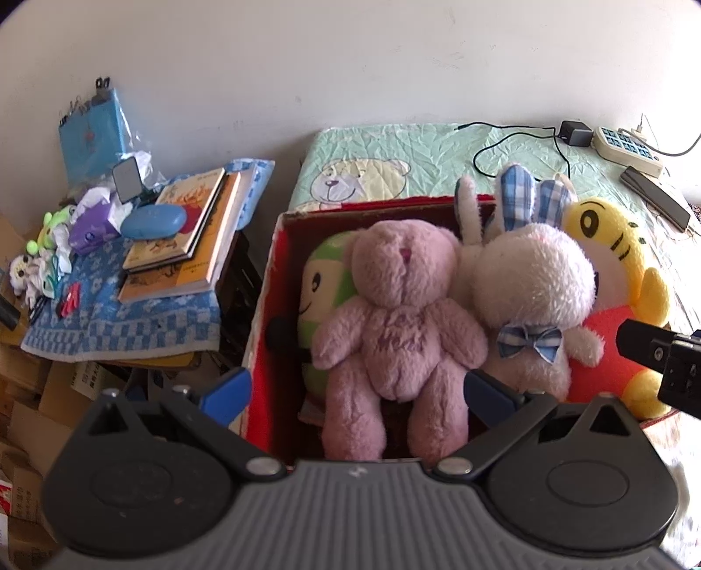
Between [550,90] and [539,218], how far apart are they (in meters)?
0.50

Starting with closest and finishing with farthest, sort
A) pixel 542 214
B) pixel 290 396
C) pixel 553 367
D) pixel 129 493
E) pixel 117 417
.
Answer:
1. pixel 129 493
2. pixel 117 417
3. pixel 553 367
4. pixel 542 214
5. pixel 290 396

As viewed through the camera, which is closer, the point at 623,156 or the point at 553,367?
the point at 553,367

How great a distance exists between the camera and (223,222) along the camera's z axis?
462mm

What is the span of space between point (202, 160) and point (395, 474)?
0.77 m

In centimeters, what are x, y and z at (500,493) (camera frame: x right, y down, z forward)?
(2.6, 3.8, 4.9)

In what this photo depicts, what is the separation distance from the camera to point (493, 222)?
0.709ft

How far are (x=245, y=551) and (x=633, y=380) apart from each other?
0.729 ft

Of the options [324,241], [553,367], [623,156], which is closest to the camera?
[553,367]

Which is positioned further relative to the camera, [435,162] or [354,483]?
[435,162]

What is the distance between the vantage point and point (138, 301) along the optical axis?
0.41 meters

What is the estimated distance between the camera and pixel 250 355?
7.22 inches

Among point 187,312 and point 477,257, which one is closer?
point 477,257

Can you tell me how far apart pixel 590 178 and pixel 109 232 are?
3.003ft

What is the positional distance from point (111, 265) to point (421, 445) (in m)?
0.61

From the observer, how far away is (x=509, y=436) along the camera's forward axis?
0.07 meters

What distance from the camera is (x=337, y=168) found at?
50.4 cm

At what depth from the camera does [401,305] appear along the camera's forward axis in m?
0.18

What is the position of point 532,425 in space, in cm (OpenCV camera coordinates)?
(4.4, 3.5, 7.2)

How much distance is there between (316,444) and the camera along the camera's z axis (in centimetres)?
23.8

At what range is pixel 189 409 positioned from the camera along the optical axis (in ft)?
0.26

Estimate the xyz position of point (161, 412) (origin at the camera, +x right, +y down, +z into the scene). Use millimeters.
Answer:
(-59, 36, 79)

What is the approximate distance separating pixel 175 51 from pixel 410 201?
23.08 inches
